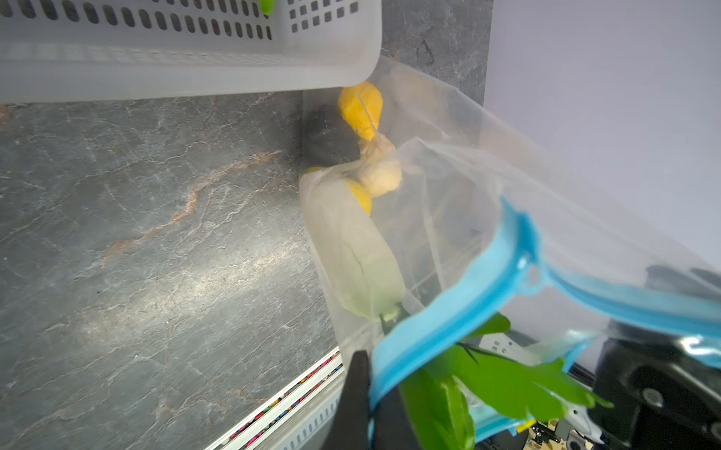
From where this photo was taken, how far away is point (251, 130)? A rough figure will do. Depth: 256 mm.
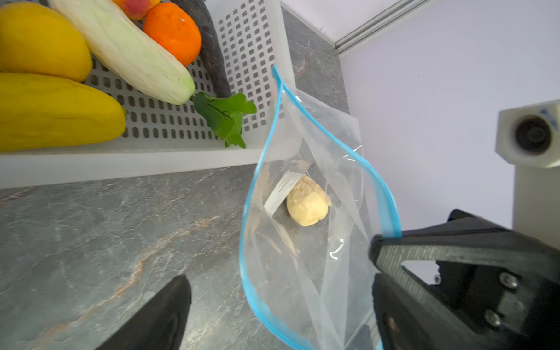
From where this photo was taken, how far away is point (123, 182)? A rough figure will do. Depth: 211 mm.
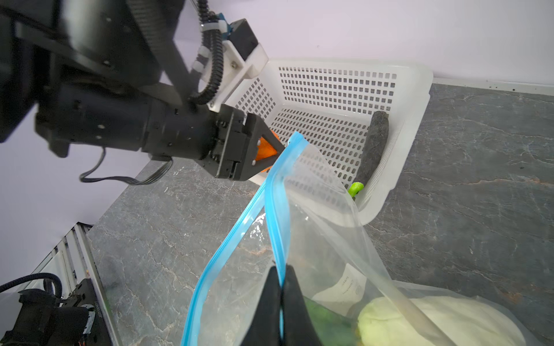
From where this photo was taken, how far away is point (483, 326)? A rough figure will do. Depth: 166 mm.
